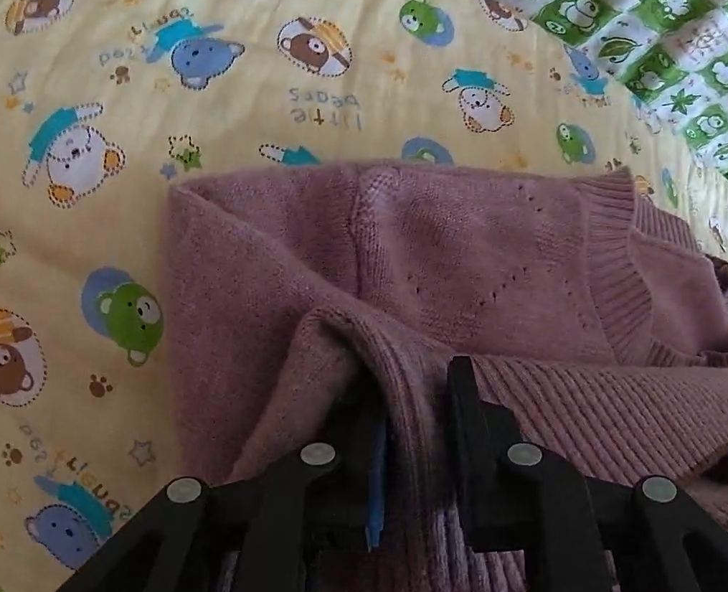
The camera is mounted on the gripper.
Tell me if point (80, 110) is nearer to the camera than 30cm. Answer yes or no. yes
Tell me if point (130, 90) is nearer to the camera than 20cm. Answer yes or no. yes
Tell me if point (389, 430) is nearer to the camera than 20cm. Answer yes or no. yes
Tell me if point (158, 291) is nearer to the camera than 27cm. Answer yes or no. yes
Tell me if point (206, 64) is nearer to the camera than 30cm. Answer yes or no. yes
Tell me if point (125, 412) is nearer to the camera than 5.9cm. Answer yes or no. no
